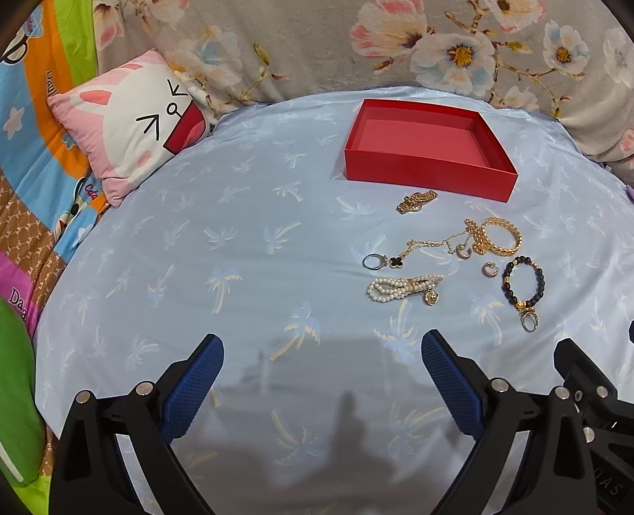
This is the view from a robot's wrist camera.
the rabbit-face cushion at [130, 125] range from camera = 39.0 centimetres
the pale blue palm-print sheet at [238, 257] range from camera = 27.7 centimetres
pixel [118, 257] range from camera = 31.0 centimetres
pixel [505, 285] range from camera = 20.4 centimetres
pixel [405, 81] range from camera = 49.5 centimetres
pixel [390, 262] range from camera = 24.6 centimetres
